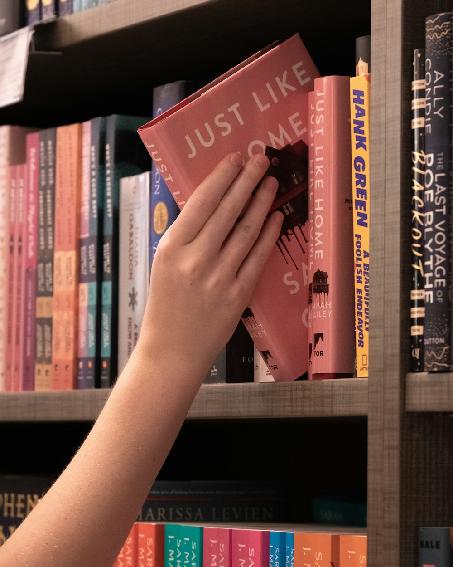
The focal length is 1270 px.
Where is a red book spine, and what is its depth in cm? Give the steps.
Pixel: (331, 235)
Edge pixels: (331, 378), (333, 76)
Apparent size = sqrt((333 - 331)**2 + (378 - 76)**2) = 302 px
True size ~ 20.9 cm
Depth = focal length * true size / apparent size = 1270 * 20.9 / 302 = 87.9 cm
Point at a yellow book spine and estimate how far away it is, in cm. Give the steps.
Pixel: (361, 215)
Edge pixels: (359, 76), (363, 376)
Apparent size = sqrt((363 - 359)**2 + (376 - 76)**2) = 300 px
True size ~ 20.5 cm
Depth = focal length * true size / apparent size = 1270 * 20.5 / 300 = 86.8 cm
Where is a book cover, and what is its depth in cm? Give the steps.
Pixel: (249, 131)
Edge pixels: (235, 69), (289, 378)
Apparent size = sqrt((289 - 235)**2 + (378 - 69)**2) = 314 px
True size ~ 22.2 cm
Depth = focal length * true size / apparent size = 1270 * 22.2 / 314 = 89.8 cm
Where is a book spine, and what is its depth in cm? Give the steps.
Pixel: (417, 210)
Edge pixels: (415, 371), (419, 49)
Apparent size = sqrt((419 - 415)**2 + (371 - 49)**2) = 322 px
True size ~ 21.0 cm
Depth = focal length * true size / apparent size = 1270 * 21.0 / 322 = 82.8 cm
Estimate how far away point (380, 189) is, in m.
0.842
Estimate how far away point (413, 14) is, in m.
0.849
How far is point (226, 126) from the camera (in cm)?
89.0
